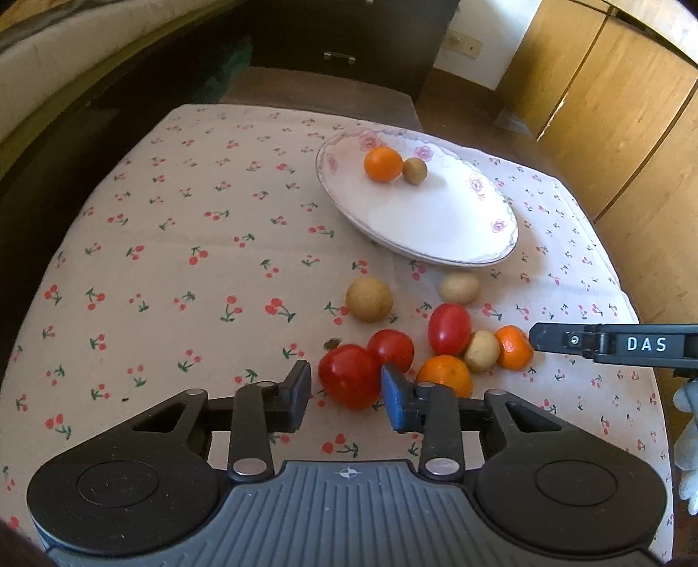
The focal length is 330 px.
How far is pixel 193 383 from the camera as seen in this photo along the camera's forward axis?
0.16 metres

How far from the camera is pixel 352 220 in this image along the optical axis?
215 millimetres

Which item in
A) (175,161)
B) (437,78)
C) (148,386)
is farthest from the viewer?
(437,78)

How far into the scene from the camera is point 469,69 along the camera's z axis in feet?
3.62

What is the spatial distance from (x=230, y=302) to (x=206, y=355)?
3.8cm

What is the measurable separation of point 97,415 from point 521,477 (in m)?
0.19

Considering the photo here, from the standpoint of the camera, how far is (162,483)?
0.05m

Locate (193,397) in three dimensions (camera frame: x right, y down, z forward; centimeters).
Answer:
(-4.7, 3.1, 8.8)

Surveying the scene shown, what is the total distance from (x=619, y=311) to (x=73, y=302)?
1.702ft

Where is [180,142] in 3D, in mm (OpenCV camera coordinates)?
(-172, -157, 277)

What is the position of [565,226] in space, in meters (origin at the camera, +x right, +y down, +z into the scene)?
(0.288, -0.092, 0.358)

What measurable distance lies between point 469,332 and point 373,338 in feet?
0.22

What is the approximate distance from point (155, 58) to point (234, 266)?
0.36 metres

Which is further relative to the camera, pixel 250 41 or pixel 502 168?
pixel 250 41

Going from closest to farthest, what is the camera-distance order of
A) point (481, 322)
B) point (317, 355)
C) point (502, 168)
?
point (317, 355) → point (481, 322) → point (502, 168)

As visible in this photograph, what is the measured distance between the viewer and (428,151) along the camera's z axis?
0.32m

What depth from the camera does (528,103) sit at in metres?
0.96

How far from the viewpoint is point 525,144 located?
1.02 meters

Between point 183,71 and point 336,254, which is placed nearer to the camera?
point 336,254

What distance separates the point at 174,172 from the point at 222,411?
0.24 meters

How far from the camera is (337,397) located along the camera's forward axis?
0.529 ft

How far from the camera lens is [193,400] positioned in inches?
3.42

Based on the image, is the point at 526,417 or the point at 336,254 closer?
the point at 526,417
